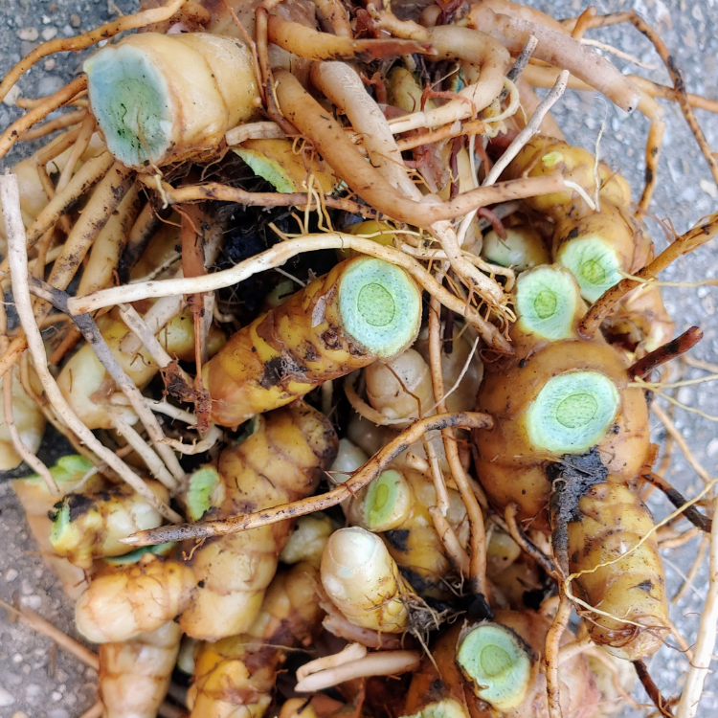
**Which is farther away in this picture, the pale green rhizome core at column 130, row 104 or the thin white root at column 361, row 669?**
The thin white root.

**If I'm looking through this camera, how far away is pixel column 287, row 443?**
29 cm.

**In this picture, how far from the camera is pixel column 9, row 20?**
31 cm.

**Can you tell how far pixel column 443, row 610 is from the camera?**
29 cm.

**Is pixel column 142, row 580 more distant from the camera than 15 cm?**
Yes.

